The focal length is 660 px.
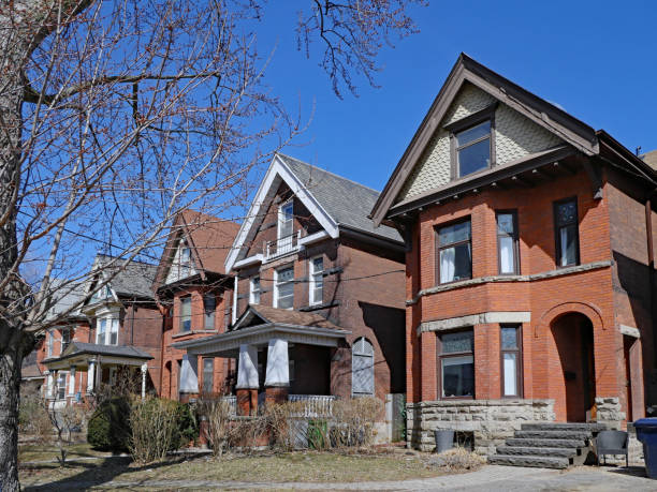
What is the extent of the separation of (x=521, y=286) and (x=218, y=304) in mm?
16935

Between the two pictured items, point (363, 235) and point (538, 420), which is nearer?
point (538, 420)

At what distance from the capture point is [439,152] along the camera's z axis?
19219 millimetres

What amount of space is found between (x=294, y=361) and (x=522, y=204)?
32.9ft

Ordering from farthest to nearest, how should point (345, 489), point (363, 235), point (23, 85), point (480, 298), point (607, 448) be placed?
point (363, 235), point (480, 298), point (607, 448), point (345, 489), point (23, 85)

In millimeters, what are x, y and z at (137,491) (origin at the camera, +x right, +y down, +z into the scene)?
(-3165, 4083, 10992)

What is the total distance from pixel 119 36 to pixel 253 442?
41.1ft

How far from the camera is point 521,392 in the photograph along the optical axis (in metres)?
16.2

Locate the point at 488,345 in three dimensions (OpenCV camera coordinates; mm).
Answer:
(3963, 2465, 16344)

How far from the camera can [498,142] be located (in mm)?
17531

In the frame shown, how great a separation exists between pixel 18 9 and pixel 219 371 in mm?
23007

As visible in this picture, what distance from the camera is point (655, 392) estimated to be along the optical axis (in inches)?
626

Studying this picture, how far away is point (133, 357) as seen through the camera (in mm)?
33375

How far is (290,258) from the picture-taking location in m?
25.2

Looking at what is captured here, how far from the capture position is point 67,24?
730 centimetres

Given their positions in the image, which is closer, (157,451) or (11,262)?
(11,262)

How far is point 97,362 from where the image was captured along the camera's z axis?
106 feet

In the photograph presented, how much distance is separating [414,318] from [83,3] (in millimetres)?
13609

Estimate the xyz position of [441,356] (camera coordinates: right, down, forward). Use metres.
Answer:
(3.05, 2.98, 17.83)

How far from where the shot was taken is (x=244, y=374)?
2133cm

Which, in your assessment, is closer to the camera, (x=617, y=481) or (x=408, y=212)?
(x=617, y=481)

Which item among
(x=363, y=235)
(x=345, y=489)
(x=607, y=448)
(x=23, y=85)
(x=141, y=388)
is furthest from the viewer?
(x=141, y=388)

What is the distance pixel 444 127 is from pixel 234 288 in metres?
12.5
